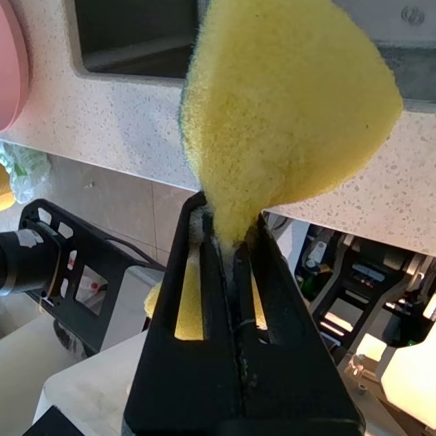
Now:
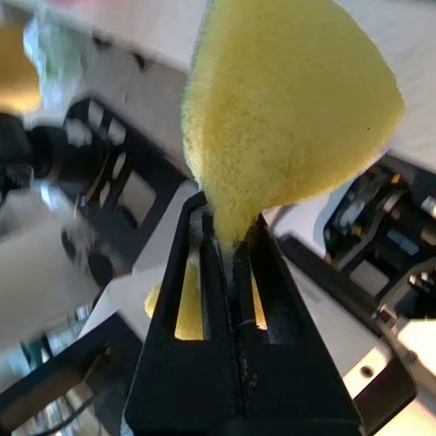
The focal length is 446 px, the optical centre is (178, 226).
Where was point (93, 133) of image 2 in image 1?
[43, 232]
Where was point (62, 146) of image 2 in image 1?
[15, 249]
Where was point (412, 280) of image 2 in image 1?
[390, 305]
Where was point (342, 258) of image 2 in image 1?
[316, 297]
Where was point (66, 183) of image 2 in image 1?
[25, 286]
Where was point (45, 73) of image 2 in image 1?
[15, 171]
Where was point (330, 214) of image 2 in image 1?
[297, 258]
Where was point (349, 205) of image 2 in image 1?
[312, 246]
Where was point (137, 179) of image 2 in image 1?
[89, 273]
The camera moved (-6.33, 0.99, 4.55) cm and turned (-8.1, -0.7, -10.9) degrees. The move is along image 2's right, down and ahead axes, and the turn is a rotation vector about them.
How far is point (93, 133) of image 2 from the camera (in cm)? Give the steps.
Match in image 1: (43, 232)
Lens distortion: small
Without the rotation = (43, 232) rotated by (8.1, 0.7, 10.9) degrees = (55, 144)
Shift in x = 55 - 93 = -38 px
Pixels from centre = 55 - 178 = -123 px
Depth = (focal length * move right - pixels from centre * move ahead) / shift = (446 * (-6.33) - (-123) * 4.55) / (-38) = (-2823.18 - (-559.65)) / (-38) = -2263.53 / (-38) = 59.6 cm
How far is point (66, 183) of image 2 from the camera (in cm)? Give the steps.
Match in image 1: (25, 286)
Lens distortion: small
Without the rotation = (25, 286) rotated by (8.1, 0.7, 10.9) degrees = (29, 194)
Shift in x = 29 - 66 = -37 px
Pixels from centre = 29 - 178 = -149 px
Depth = (focal length * move right - pixels from centre * move ahead) / shift = (446 * (-6.33) - (-149) * 4.55) / (-37) = (-2823.18 - (-677.95)) / (-37) = -2145.23 / (-37) = 58.0 cm
